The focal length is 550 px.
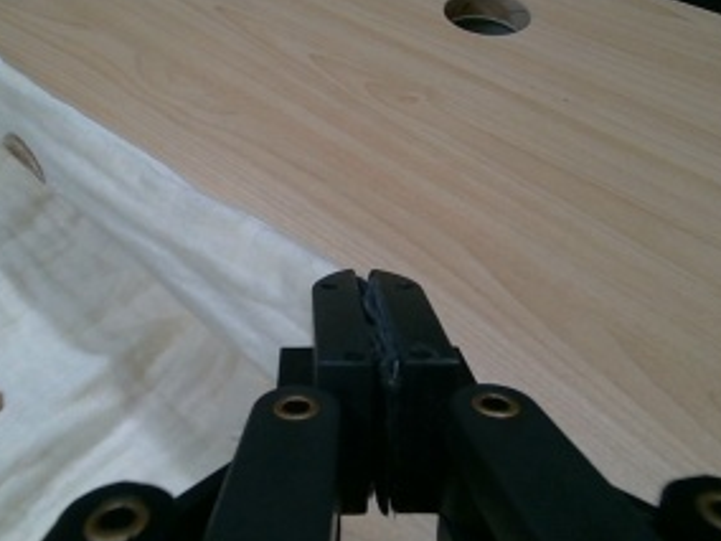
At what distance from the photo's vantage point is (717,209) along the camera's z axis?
245 mm

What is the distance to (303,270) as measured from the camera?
5.52 inches

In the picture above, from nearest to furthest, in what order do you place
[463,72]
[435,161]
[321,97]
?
[435,161] < [321,97] < [463,72]

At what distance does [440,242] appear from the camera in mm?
222

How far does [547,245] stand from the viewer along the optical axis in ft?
0.742

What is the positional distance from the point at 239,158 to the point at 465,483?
20.3 cm

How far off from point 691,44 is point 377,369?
334 millimetres

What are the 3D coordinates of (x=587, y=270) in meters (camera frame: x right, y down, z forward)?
(0.087, 0.000, 0.220)

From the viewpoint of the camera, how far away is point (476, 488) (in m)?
0.064

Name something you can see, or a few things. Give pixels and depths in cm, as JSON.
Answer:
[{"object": "cloth", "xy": [34, 278], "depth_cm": 19.6}]

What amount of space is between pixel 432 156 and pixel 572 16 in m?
0.158

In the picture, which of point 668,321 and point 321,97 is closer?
point 668,321

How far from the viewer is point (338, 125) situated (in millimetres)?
261

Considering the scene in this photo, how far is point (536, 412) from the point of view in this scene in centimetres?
7.0

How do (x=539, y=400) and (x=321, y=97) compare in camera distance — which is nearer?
(x=539, y=400)

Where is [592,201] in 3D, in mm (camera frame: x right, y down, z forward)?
(98, -29, 243)

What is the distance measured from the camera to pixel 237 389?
6.95 inches

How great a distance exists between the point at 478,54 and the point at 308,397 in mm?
278
